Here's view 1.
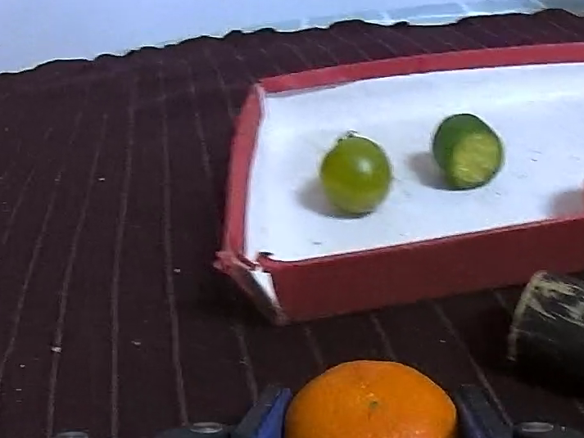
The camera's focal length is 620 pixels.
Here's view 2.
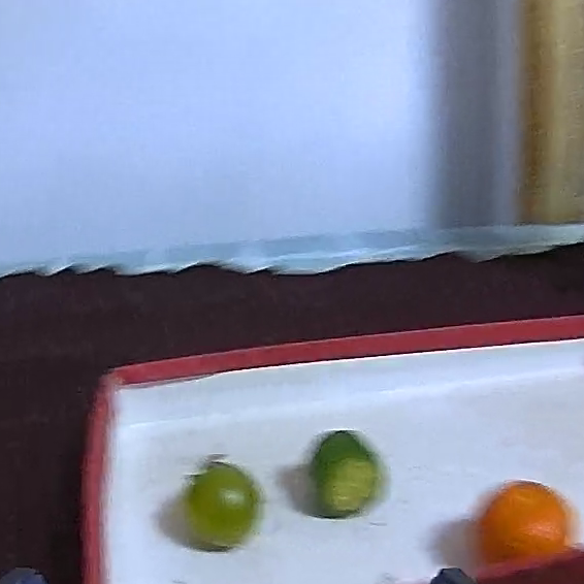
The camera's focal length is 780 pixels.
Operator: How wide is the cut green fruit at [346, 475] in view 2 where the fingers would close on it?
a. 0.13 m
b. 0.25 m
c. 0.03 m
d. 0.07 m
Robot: c.
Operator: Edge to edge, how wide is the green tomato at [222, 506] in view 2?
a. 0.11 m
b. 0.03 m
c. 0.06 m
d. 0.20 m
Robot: b.
